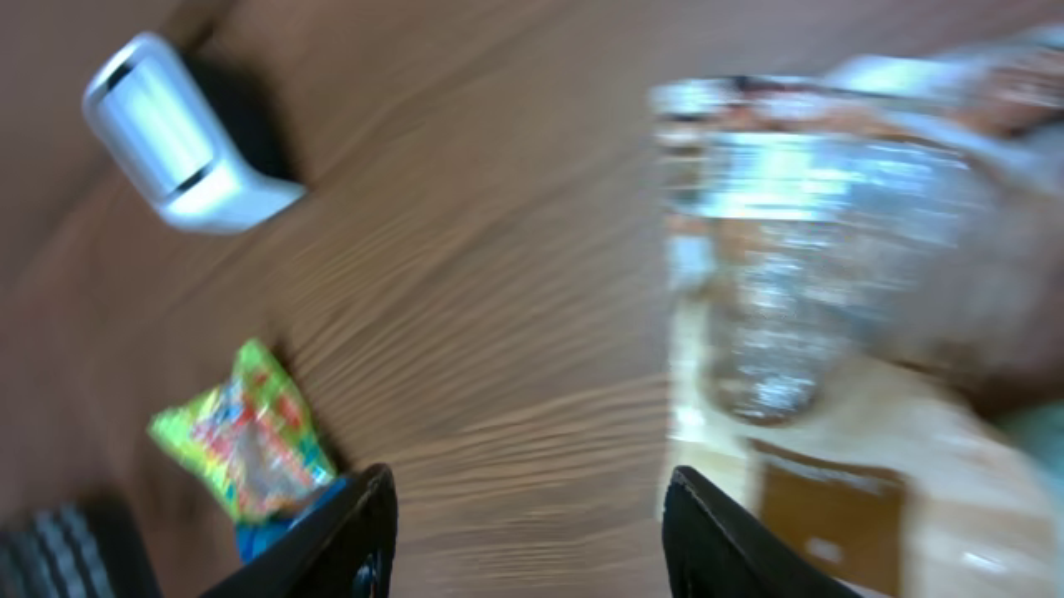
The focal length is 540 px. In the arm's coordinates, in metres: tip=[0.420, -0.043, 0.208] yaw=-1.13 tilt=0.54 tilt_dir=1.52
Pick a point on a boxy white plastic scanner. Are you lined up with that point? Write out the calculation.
Boxy white plastic scanner: at (201, 160)
Spot straight below the gripper: (719, 297)
Offset right in the picture: about -0.331 m
Offset up in the picture: about 0.074 m
Picture right, in the arm's axes = (cos(yaw), sin(yaw)) = (cos(-1.13), sin(-1.13)) = (0.427, -0.904)
Picture up, in the arm's axes = (-sin(yaw), cos(yaw)) = (0.904, 0.427)
Move = offset right * picture right + offset up * picture up = -0.331 * (0.427, -0.904) + 0.074 * (0.904, 0.427) = (-0.074, 0.331) m
New position = tip + move = (0.420, -0.043) + (-0.074, 0.331) = (0.346, 0.288) m
Length of the move = sqrt((-0.074)^2 + 0.331^2) = 0.339 m
Lined up (within 0.02 m)? 0.339 >= 0.02, so no
